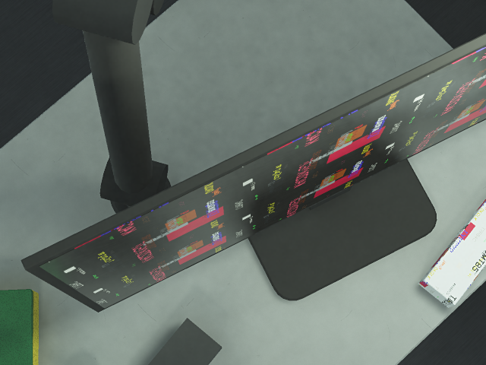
Input: Distance from camera to the monitor at pixel <287, 190>: does it exceed 40 cm?
Output: Yes
Input: The point at <459, 151> is how far from the camera? I need it in centimetres.
Output: 121.4 cm
Input: Tell me which of the point at <393, 179> and the point at <313, 181> sits nearer to the lens.
Output: The point at <313, 181>
Input: Checking: how far is the point at <90, 106> from my camera right now? I need it in centimetres.
Output: 122.5 cm
Input: Give me the depth of the point at <115, 270>. I need it in centimetres.
Output: 87.4 cm
